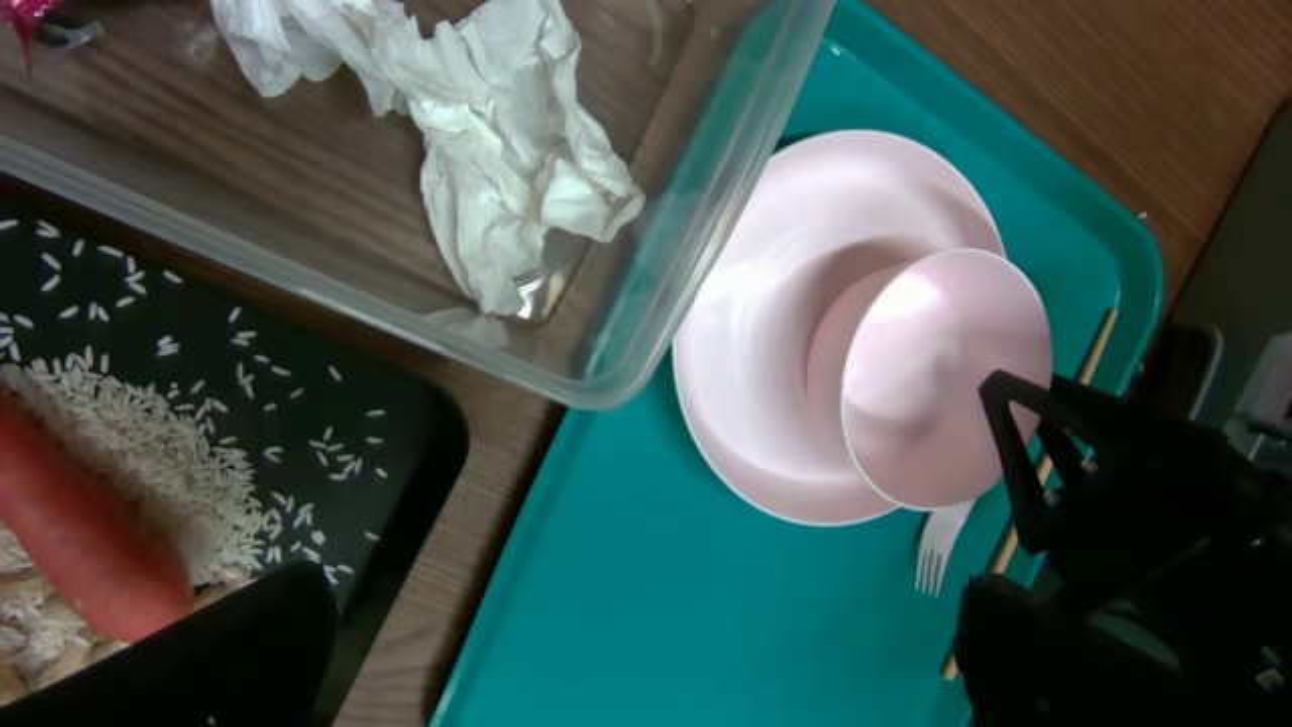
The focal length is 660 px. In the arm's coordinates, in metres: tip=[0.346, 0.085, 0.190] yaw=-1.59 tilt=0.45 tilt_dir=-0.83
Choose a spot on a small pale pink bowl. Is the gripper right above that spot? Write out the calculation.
Small pale pink bowl: pixel (945, 374)
Going straight down, the gripper lands at: (494, 376)
Error right in the picture ≈ 0.231 m
Error up in the picture ≈ -0.008 m
Picture right, in the arm's axes = (cos(yaw), sin(yaw)) = (cos(-1.59), sin(-1.59)) = (-0.019, -1.000)
Picture up, in the arm's axes = (-sin(yaw), cos(yaw)) = (1.000, -0.019)
Move = error right · picture right + error up · picture up = 0.231 · (-0.019, -1.000) + (-0.008) · (1.000, -0.019) = (-0.012, -0.231) m
New position = tip + move = (0.346, 0.085) + (-0.012, -0.231) = (0.334, -0.146) m
Length of the move = √((-0.012)² + (-0.231)²) = 0.231 m
Lined up (within 0.02 m)? 0.231 ≥ 0.02, so no
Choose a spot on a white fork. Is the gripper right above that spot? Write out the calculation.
White fork: pixel (939, 550)
Going straight down, the gripper lands at: (494, 376)
Error right in the picture ≈ 0.239 m
Error up in the picture ≈ -0.108 m
Picture right, in the arm's axes = (cos(yaw), sin(yaw)) = (cos(-1.59), sin(-1.59)) = (-0.019, -1.000)
Picture up, in the arm's axes = (-sin(yaw), cos(yaw)) = (1.000, -0.019)
Move = error right · picture right + error up · picture up = 0.239 · (-0.019, -1.000) + (-0.108) · (1.000, -0.019) = (-0.113, -0.237) m
New position = tip + move = (0.346, 0.085) + (-0.113, -0.237) = (0.233, -0.152) m
Length of the move = √((-0.113)² + (-0.237)²) = 0.263 m
Lined up (within 0.02 m)? 0.263 ≥ 0.02, so no
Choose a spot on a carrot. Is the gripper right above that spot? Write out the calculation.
Carrot: pixel (81, 546)
Going straight down, the gripper lands at: (494, 376)
Error right in the picture ≈ -0.142 m
Error up in the picture ≈ -0.049 m
Picture right, in the arm's axes = (cos(yaw), sin(yaw)) = (cos(-1.59), sin(-1.59)) = (-0.019, -1.000)
Picture up, in the arm's axes = (-sin(yaw), cos(yaw)) = (1.000, -0.019)
Move = error right · picture right + error up · picture up = -0.142 · (-0.019, -1.000) + (-0.049) · (1.000, -0.019) = (-0.046, 0.143) m
New position = tip + move = (0.346, 0.085) + (-0.046, 0.143) = (0.300, 0.228) m
Length of the move = √((-0.046)² + 0.143²) = 0.150 m
Lined up (within 0.02 m)? 0.150 ≥ 0.02, so no
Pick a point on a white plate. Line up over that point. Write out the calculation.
White plate: pixel (758, 384)
Going straight down, the gripper lands at: (494, 376)
Error right in the picture ≈ 0.123 m
Error up in the picture ≈ -0.009 m
Picture right, in the arm's axes = (cos(yaw), sin(yaw)) = (cos(-1.59), sin(-1.59)) = (-0.019, -1.000)
Picture up, in the arm's axes = (-sin(yaw), cos(yaw)) = (1.000, -0.019)
Move = error right · picture right + error up · picture up = 0.123 · (-0.019, -1.000) + (-0.009) · (1.000, -0.019) = (-0.011, -0.123) m
New position = tip + move = (0.346, 0.085) + (-0.011, -0.123) = (0.335, -0.038) m
Length of the move = √((-0.011)² + (-0.123)²) = 0.123 m
Lined up before moving (within 0.02 m)? 0.123 ≥ 0.02, so no
